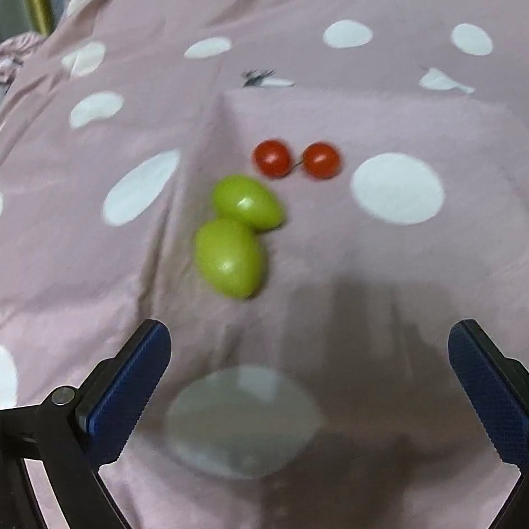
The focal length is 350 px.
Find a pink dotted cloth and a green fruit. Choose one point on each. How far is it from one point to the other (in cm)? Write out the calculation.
Pink dotted cloth: pixel (309, 429), depth ≈ 11.7 cm
Green fruit: pixel (231, 261), depth ≈ 17.3 cm
Offset in the image plane ≈ 7.2 cm
Depth offset = 17.3 - 11.7 = 5.6 cm
Straight-line distance = sqrt(offset in the image plane^2 + depth offset^2) = sqrt(7.2^2 + 5.6^2) = 9.1 cm
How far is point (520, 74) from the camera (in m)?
0.410
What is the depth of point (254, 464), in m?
0.106
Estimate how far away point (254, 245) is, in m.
0.184
